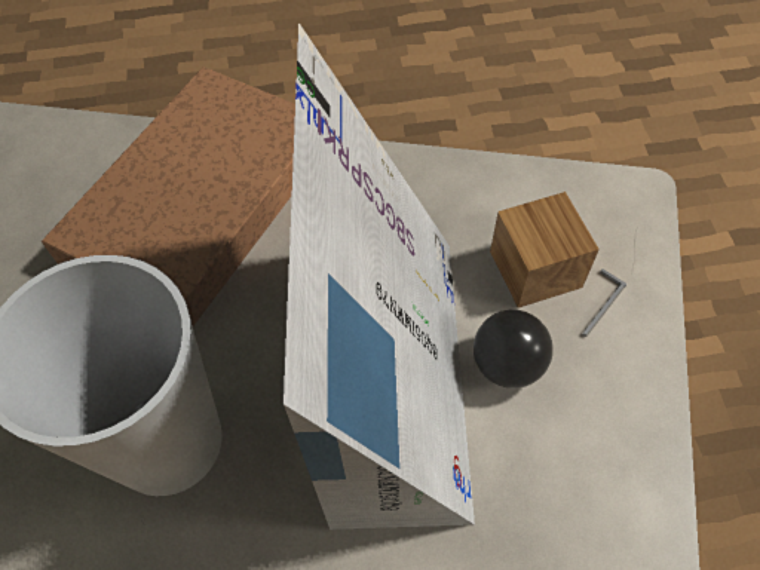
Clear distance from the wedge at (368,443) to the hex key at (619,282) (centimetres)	6.7 centimeters
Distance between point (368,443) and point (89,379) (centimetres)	15.5 centimeters
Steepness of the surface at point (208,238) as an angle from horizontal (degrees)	0°
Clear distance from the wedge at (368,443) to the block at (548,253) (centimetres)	2.3 centimeters
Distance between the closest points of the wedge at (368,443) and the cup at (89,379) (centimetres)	4.3 centimeters
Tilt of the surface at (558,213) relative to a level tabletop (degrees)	0°
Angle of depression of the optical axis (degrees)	60°
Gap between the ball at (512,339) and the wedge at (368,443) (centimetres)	1.1 centimeters
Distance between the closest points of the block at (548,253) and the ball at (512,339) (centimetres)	1.5 centimeters
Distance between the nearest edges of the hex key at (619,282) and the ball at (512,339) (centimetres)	2.8 centimeters
